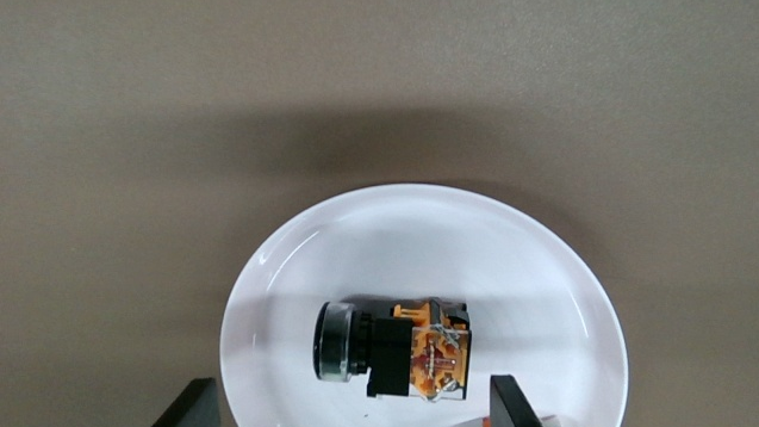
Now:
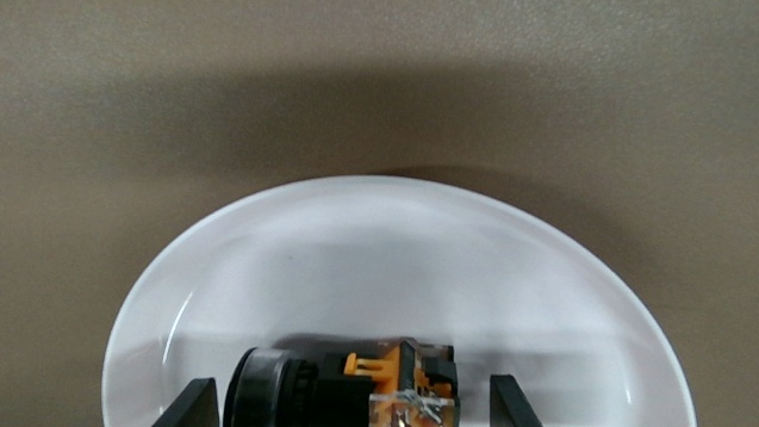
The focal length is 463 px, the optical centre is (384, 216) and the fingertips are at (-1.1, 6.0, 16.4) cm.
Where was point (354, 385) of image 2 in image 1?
[401, 323]
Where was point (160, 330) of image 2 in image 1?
[262, 292]
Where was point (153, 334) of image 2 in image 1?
[257, 294]
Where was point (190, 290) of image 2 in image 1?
[283, 263]
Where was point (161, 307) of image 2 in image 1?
[265, 274]
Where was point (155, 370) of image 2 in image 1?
[257, 319]
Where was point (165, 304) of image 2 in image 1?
[267, 272]
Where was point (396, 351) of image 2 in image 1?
[427, 305]
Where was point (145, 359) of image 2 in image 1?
[251, 311]
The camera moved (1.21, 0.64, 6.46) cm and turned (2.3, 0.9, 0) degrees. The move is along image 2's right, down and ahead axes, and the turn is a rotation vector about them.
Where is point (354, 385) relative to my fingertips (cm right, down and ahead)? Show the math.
In image 1: (401, 323)
Lens distortion: small
Without the rotation = (401, 323) rotated by (-2.3, -0.9, 0) degrees = (394, 343)
Shift in y = 343 - 385 = -42 px
Pixels from centre = 343 - 216 = 127 px
Depth = (focal length × move down - pixels from centre × move ahead) / shift = (463 × 0.64 - 127 × 6.46) / (-42) = (296.32 - 820.42) / (-42) = -524.1 / (-42) = 12.5 cm
Right of the camera = (x - centre x) × depth / focal length = (354 - 384) × 12.5 / 463 = -0.8 cm
Down from the camera = (y - centre y) × depth / focal length = (385 - 216) × 12.5 / 463 = 4.6 cm
Offset = (right, down, depth) - fingertips = (-0.8, 4.6, 12.5) - (-1.1, 6.0, 16.4) = (0.3, -1.4, -3.9) cm
Between the fingers? no
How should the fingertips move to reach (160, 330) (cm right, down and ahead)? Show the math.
In image 1: (262, 292)
Lens distortion: small
Without the rotation = (262, 292) rotated by (-2.3, -0.9, 0) degrees = (253, 312)
Shift in x = 253 - 160 = 93 px
Pixels from centre = 253 - 384 = -131 px
Depth = (focal length × move right - pixels from centre × move ahead) / shift = (463 × 1.21 - (-131) × 6.46) / 93 = (560.23 - (-846.26)) / 93 = 1406.49 / 93 = 15.1 cm
Right of the camera = (x - centre x) × depth / focal length = (160 - 384) × 15.1 / 463 = -7.3 cm
Down from the camera = (y - centre y) × depth / focal length = (330 - 216) × 15.1 / 463 = 3.7 cm
Offset = (right, down, depth) - fingertips = (-7.3, 3.7, 15.1) - (-1.1, 6.0, 16.4) = (-6.2, -2.3, -1.3) cm
Between the fingers? no
